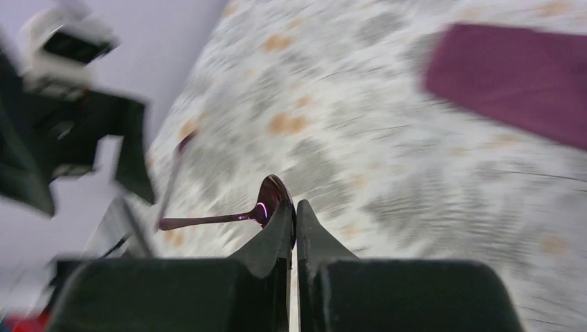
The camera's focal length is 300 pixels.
What distance is pixel (435,88) from the camera at? Answer in a sentence.
Answer:
Pixel (435,88) has a depth from the camera of 31.3 cm.
Tell me the distance between the camera and pixel (105,203). Answer in a sentence.
Answer:
In camera coordinates, pixel (105,203) has a depth of 78.8 cm.
Is pixel (419,110) nearer to the point the photo was taken from than pixel (478,310)? (Y/N)
Answer:
N.
Give me the direct distance from pixel (105,203) to pixel (419,110). Answer in a sentence.
Answer:
Measured in 3D, the distance from pixel (105,203) to pixel (419,110) is 80.3 cm.
Distance of pixel (503,264) from the lens? Answer in a sentence.
Answer:
From the lens, pixel (503,264) is about 24.9 cm away.
